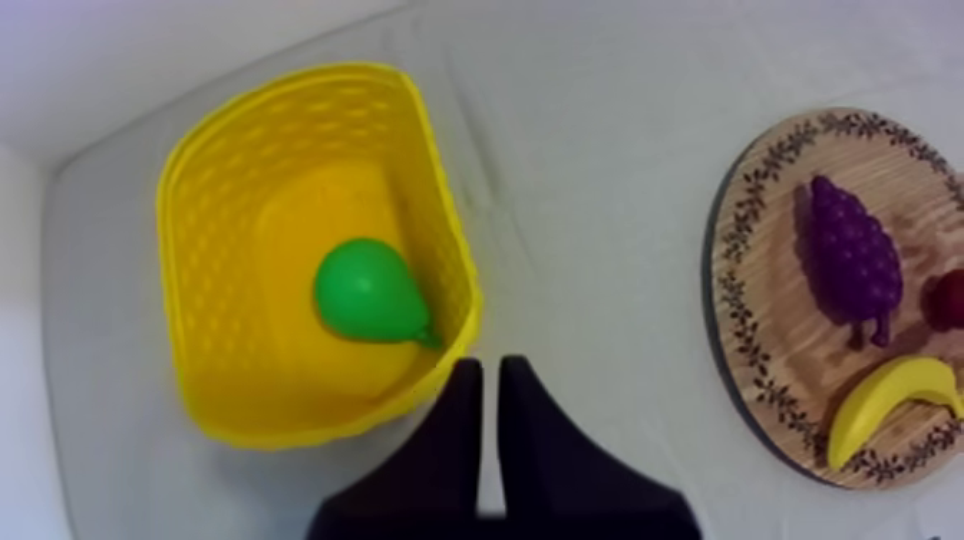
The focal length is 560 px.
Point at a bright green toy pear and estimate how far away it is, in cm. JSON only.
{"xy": [373, 308], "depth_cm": 35.9}
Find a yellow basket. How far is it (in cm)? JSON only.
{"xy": [303, 171], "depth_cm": 42.1}
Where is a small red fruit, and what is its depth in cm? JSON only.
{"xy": [946, 302], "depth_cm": 34.1}
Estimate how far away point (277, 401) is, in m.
0.360
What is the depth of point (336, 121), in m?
0.386
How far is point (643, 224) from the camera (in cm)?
41.2
